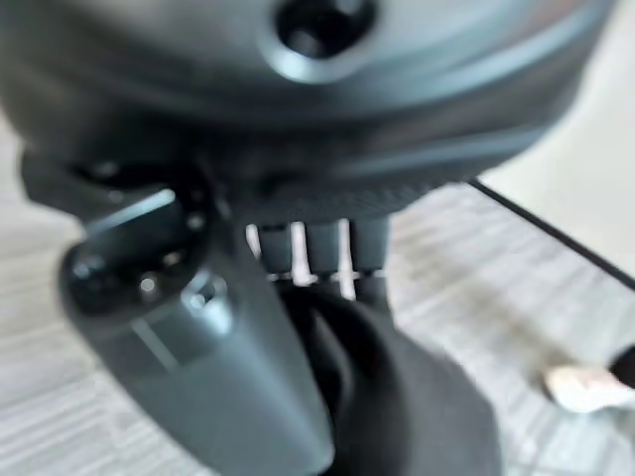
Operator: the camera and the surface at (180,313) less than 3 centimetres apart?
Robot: No
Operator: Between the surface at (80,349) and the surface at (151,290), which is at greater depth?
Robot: I think the surface at (80,349).
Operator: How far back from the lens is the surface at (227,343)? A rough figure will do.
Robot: The camera is 7 centimetres from the surface at (227,343).
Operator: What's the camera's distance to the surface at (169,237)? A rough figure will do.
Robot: 7 centimetres.
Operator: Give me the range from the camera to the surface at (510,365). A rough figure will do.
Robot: 74 centimetres.
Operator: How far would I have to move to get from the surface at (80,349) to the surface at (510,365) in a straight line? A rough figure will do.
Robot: The distance is about 94 centimetres.
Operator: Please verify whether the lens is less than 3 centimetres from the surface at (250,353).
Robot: No
